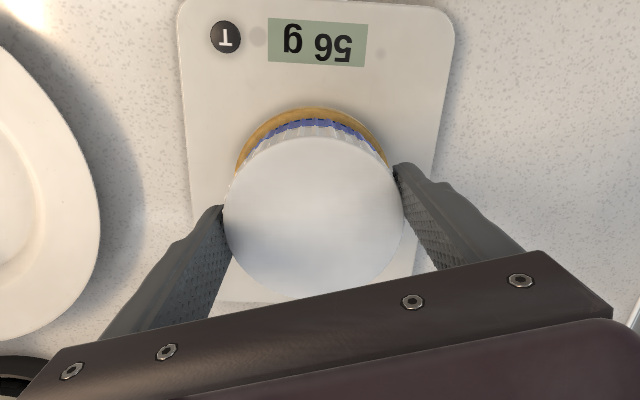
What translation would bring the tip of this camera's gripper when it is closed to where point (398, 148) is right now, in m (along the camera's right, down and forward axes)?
(0.058, -0.038, 0.049)

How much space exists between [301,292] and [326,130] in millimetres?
86

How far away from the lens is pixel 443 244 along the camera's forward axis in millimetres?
111

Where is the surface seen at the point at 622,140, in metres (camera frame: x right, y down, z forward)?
(0.224, -0.044, 0.255)

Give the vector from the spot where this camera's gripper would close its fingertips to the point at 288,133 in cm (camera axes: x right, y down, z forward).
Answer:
(-1.1, -3.5, -1.9)

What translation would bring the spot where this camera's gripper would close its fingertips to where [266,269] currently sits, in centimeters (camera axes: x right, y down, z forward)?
(-2.4, 3.3, -0.8)

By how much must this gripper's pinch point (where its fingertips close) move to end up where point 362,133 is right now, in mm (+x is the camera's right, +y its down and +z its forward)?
(29, -42, 19)

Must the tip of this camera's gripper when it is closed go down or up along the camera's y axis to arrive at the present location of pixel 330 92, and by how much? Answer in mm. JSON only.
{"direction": "up", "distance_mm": 71}

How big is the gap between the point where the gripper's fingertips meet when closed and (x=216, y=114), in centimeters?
9.4

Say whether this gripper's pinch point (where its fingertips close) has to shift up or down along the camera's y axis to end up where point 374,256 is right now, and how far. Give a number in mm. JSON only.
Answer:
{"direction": "down", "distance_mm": 26}

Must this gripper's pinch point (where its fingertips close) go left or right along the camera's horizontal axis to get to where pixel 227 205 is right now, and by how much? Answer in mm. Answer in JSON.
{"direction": "left", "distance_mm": 40}

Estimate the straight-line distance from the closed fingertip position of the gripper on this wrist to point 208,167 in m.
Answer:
0.092

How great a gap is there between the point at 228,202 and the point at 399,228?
8.4 cm

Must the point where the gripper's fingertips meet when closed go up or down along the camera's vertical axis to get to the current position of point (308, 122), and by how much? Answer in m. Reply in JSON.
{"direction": "up", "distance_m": 0.046}

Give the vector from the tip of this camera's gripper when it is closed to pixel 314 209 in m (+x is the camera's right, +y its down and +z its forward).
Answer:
(0.001, 0.002, -0.020)

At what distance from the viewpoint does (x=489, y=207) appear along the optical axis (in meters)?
0.272

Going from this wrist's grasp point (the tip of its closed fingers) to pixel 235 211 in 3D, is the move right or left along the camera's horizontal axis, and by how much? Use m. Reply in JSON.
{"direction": "left", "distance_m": 0.037}

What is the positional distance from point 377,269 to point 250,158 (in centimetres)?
8.6

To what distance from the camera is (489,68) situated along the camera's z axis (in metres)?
0.233

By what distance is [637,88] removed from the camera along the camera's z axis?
0.241 metres
